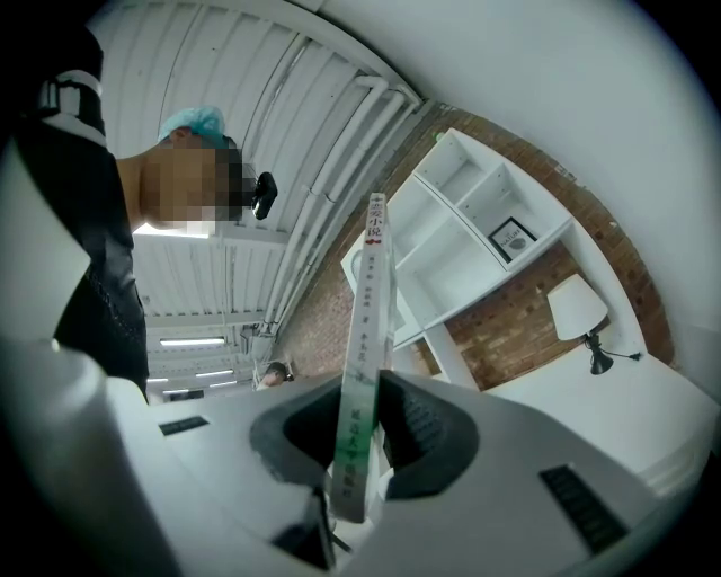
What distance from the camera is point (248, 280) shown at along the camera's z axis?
222.3 centimetres

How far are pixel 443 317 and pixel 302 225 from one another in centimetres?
136.6

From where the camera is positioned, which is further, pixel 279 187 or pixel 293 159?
pixel 279 187

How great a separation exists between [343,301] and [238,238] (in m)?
1.280

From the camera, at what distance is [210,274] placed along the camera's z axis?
5.959ft

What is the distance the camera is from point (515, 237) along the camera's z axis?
578 millimetres

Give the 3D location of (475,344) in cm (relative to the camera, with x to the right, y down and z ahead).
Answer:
(60.0, 30.9, 78.9)

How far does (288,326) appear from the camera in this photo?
2898 mm

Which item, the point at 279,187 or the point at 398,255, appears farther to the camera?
the point at 279,187

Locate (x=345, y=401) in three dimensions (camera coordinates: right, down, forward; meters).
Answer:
(-0.010, 0.064, 0.084)

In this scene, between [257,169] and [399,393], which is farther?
[257,169]

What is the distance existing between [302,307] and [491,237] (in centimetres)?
237.6

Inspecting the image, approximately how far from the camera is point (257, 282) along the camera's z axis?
7.689 ft

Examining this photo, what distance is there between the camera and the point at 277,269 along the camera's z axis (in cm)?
231.4

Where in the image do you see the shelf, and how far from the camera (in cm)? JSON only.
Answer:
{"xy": [473, 231], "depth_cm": 55.2}

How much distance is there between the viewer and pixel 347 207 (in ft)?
5.067

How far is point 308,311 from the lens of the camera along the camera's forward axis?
2288 mm

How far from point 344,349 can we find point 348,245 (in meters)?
1.058
